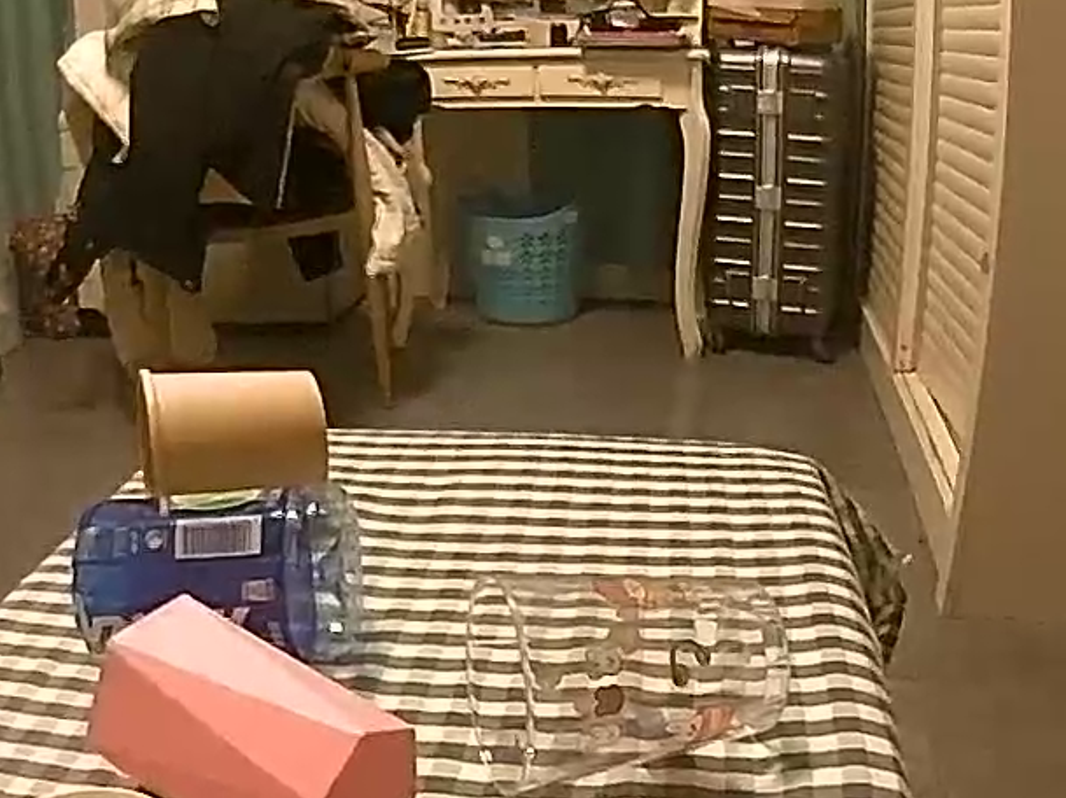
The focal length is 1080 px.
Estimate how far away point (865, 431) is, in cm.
201.4
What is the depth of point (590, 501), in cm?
55.3
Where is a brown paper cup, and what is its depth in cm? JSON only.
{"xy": [216, 431], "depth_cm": 49.5}
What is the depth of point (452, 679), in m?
0.41
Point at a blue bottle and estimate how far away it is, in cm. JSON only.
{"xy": [263, 557], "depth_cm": 39.3}
